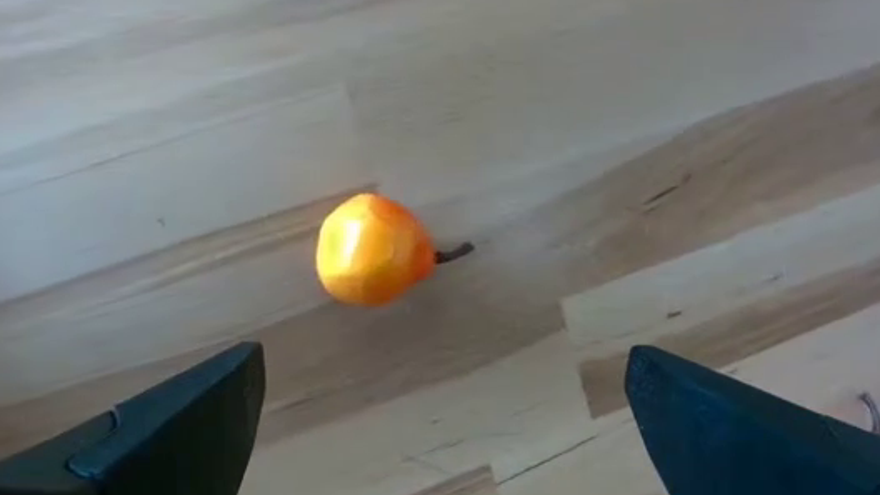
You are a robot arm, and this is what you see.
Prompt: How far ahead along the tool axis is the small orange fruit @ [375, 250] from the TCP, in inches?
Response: I'd say 1.8 in.

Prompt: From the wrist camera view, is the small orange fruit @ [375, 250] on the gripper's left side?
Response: yep

